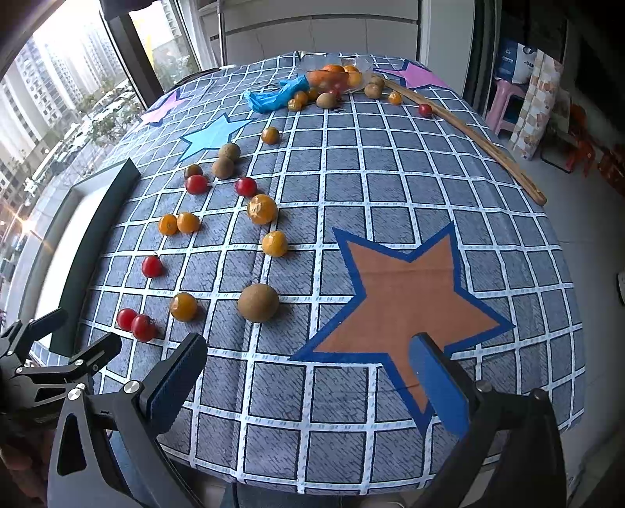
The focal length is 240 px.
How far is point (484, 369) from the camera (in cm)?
12.0
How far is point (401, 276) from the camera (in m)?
0.164
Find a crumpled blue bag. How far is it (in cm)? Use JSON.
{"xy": [275, 96], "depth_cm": 27.9}
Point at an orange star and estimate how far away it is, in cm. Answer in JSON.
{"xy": [402, 297], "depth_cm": 15.6}
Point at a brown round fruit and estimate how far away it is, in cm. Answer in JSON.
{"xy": [258, 302], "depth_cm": 14.9}
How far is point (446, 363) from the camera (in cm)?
7.5
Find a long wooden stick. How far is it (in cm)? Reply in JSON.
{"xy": [473, 137], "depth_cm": 22.6}
